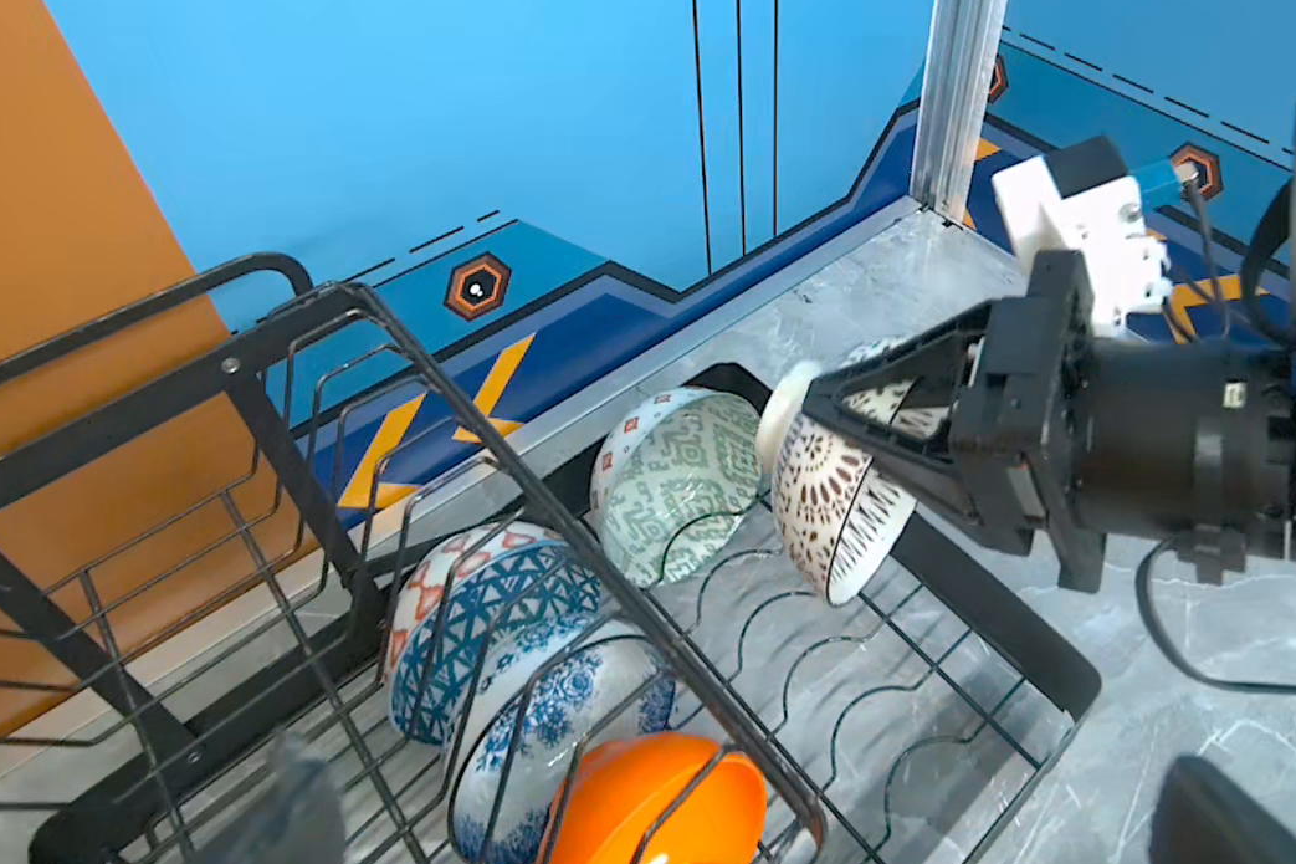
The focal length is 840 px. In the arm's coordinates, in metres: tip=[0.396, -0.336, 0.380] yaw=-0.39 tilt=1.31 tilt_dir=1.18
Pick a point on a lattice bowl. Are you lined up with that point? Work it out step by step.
Lattice bowl: at (834, 511)
Where the gripper would land if lowered vertically: below the picture
Offset right in the picture ≈ 0.034 m
Offset up in the picture ≈ 0.156 m
Picture right, in the arm's axes = (cos(yaw), sin(yaw)) = (cos(-0.39), sin(-0.39)) = (0.925, -0.380)
Picture up, in the arm's axes = (-sin(yaw), cos(yaw)) = (0.380, 0.925)
Move = offset right × picture right + offset up × picture up = 0.034 × (0.925, -0.380) + 0.156 × (0.380, 0.925) = (0.091, 0.131) m
Target = tip + move = (0.396, -0.336) + (0.091, 0.131) = (0.487, -0.205) m
Length of the move = √(0.091² + 0.131²) = 0.160 m
Lined up (within 0.02 m)? 0.160 ≥ 0.02, so no
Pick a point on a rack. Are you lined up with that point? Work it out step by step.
Rack: at (989, 599)
Where the gripper would land if lowered vertically: below the picture
Offset right in the picture ≈ 0.134 m
Offset up in the picture ≈ 0.211 m
Picture right, in the arm's axes = (cos(yaw), sin(yaw)) = (cos(-0.39), sin(-0.39)) = (0.925, -0.380)
Picture up, in the arm's axes = (-sin(yaw), cos(yaw)) = (0.380, 0.925)
Move = offset right × picture right + offset up × picture up = 0.134 × (0.925, -0.380) + 0.211 × (0.380, 0.925) = (0.204, 0.144) m
Target = tip + move = (0.396, -0.336) + (0.204, 0.144) = (0.600, -0.192) m
Length of the move = √(0.204² + 0.144²) = 0.250 m
Lined up (within 0.02 m)? 0.250 ≥ 0.02, so no
